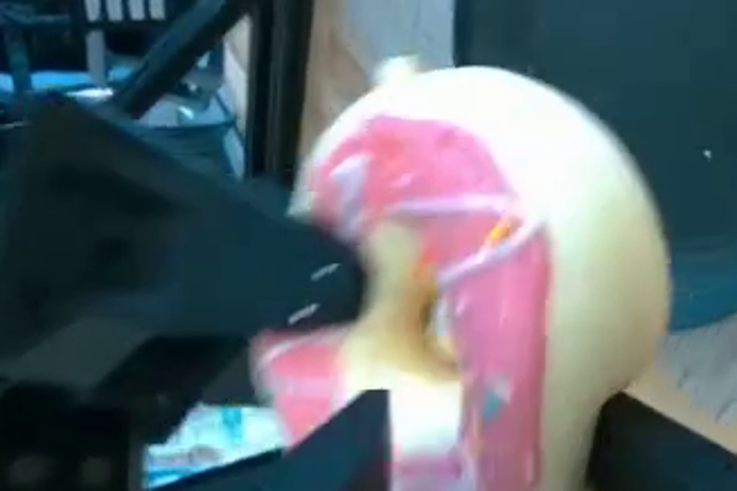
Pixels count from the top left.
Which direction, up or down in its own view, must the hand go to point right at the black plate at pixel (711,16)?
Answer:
That's a move up.
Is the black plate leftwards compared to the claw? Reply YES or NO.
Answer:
NO.
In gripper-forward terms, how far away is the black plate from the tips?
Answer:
About 0.162m along the axis.
